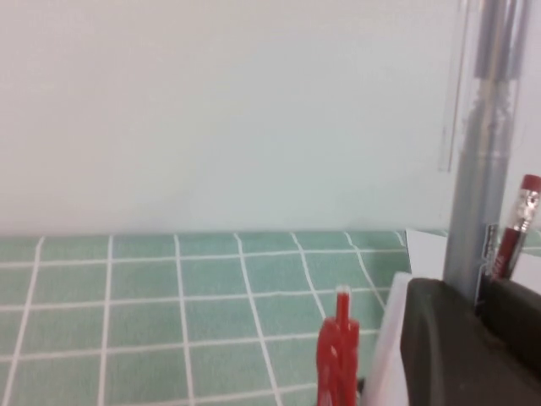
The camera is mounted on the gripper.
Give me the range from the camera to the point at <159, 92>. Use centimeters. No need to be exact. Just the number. 36
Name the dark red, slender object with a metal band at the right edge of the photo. Probably a pencil
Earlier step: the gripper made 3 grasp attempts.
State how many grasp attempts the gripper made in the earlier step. 3 grasp attempts
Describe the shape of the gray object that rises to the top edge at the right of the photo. It is long, narrow and straight, like a rod.
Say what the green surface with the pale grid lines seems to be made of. Ceramic tiles
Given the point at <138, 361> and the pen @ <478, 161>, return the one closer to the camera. pen @ <478, 161>
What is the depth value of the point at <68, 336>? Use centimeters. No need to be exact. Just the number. 32
